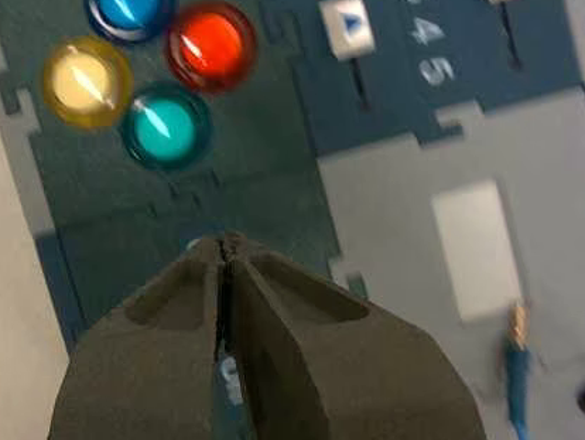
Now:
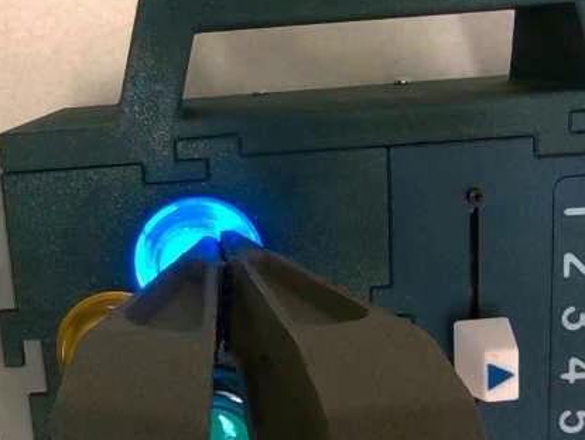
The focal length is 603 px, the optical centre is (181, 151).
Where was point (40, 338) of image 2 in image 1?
[28, 88]
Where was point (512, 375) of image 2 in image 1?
[362, 21]
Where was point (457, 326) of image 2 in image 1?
[323, 7]
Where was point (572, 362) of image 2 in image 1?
[418, 22]
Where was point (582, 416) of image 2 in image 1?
[437, 63]
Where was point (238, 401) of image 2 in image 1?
[177, 94]
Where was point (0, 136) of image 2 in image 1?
out of view
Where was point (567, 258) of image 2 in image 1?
out of view
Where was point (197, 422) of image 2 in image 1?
on the gripper
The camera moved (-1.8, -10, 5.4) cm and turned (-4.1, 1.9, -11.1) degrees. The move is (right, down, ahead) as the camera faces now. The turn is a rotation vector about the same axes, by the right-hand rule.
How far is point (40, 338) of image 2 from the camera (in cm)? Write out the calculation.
Same point in image 1: (28, 88)
Lens distortion: small
Corrected for the turn = (28, 88) rotated by (4.1, -1.9, 11.1) degrees = (24, 13)
Shift in y = 13 - 338 = -325 px
Pixels from centre = 13 - 151 = -138 px
Depth = (focal length * move down - pixels from centre * move ahead) / shift = (603 * (-10) - (-138) * 5.4) / (-325) = (-6030 - (-745.2)) / (-325) = -5284.8 / (-325) = 16.3 cm
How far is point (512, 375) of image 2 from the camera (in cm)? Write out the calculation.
Same point in image 1: (362, 21)
Lens distortion: small
Corrected for the turn = (362, 21) rotated by (4.1, -1.9, 11.1) degrees = (369, 13)
Shift in y = 13 - 375 = -362 px
Pixels from centre = 13 - 151 = -138 px
Depth = (focal length * move down - pixels from centre * move ahead) / shift = (603 * (-10) - (-138) * 5.4) / (-362) = (-6030 - (-745.2)) / (-362) = -5284.8 / (-362) = 14.6 cm
